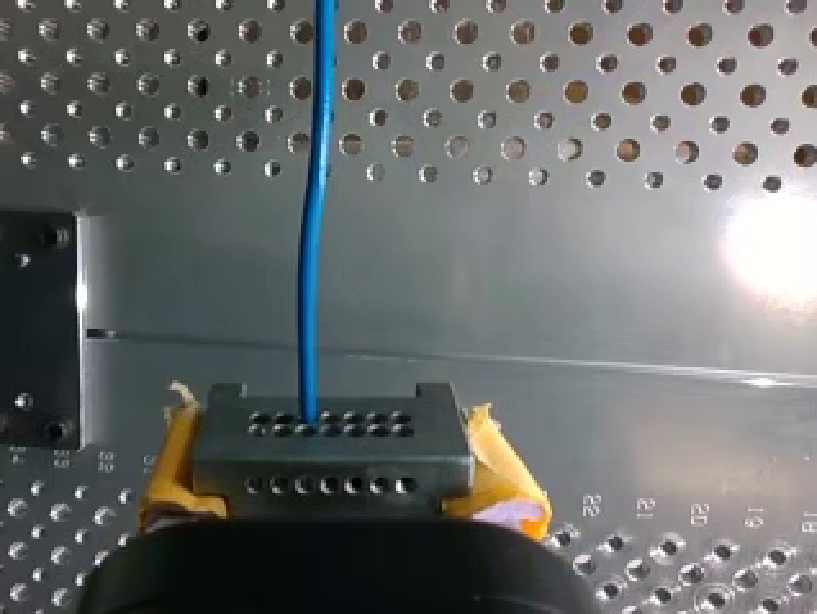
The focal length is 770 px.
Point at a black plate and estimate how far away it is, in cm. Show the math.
Pixel: (29, 322)
Edges: (17, 211), (17, 443)
Size in the image = 443 - 211 = 232 px
Actual size: about 9.8 cm
Distance = focal length * actual size / size in the image = 770 * 9.8 / 232 = 32.5 cm
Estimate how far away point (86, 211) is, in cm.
31.4
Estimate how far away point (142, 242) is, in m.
0.313
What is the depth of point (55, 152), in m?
0.312
